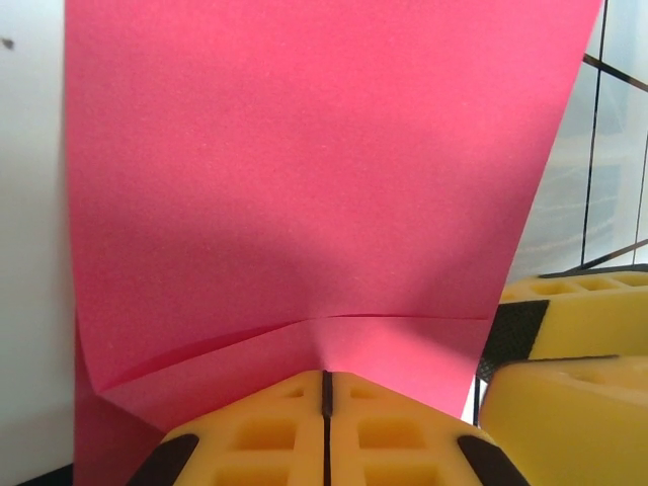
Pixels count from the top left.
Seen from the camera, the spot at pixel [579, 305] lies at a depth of 4.1 in.
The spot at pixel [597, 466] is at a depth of 2.4 in.
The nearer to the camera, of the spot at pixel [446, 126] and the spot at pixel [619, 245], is the spot at pixel [446, 126].
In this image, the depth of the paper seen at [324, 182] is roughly 3.5 in.
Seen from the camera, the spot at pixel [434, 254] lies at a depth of 4.6 in.
